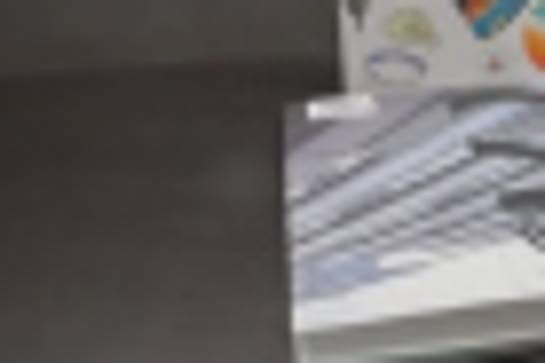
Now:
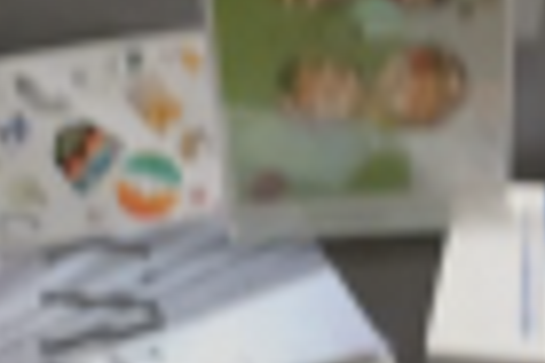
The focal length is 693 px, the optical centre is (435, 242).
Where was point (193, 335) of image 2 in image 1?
out of view
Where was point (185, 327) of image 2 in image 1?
out of view
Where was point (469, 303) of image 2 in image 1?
out of view
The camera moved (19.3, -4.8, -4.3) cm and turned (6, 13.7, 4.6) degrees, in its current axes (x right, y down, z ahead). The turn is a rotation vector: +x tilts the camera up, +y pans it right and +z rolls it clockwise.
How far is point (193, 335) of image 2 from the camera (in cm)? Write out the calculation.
Match in image 1: out of view, so can't triangulate
Depth by eye ≈ 39.4 cm
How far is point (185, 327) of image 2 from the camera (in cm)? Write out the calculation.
Match in image 1: out of view, so can't triangulate
Depth by eye ≈ 40.1 cm
